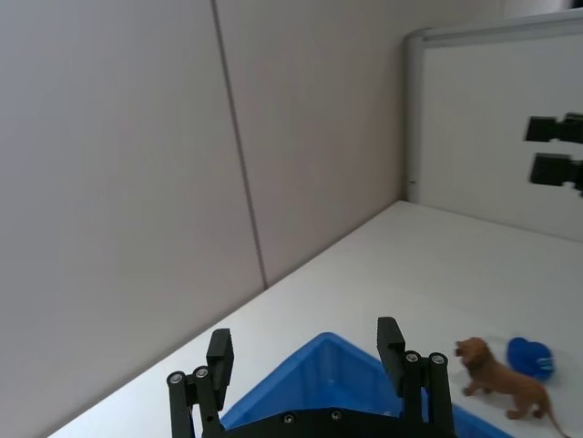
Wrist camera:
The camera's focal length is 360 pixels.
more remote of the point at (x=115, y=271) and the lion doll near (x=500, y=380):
The point at (x=115, y=271)
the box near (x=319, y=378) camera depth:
15.3 inches
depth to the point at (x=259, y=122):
19.9 inches
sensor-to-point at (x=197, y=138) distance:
17.4 inches
